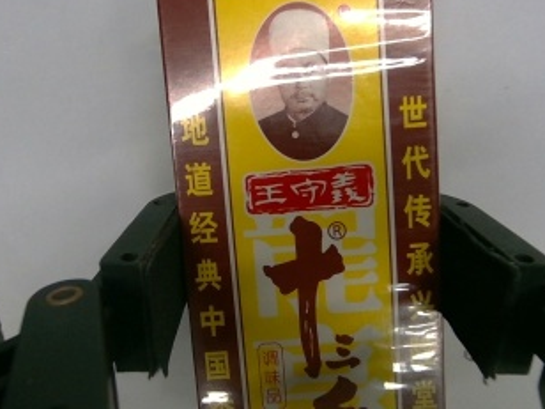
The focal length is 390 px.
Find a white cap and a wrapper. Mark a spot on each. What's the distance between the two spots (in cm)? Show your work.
White cap: at (298, 32), depth ≈ 7.1 cm
Wrapper: at (298, 61), depth ≈ 7.1 cm
Offset across the image ≈ 0.5 cm
Depth offset = 7.1 - 7.1 = 0.0 cm
Total distance = √(offset across the image² + depth offset²) = √(0.5² + 0.0²) = 0.5 cm
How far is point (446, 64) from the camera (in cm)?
10.5
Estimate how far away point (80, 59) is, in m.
0.109
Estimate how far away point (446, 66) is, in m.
0.105
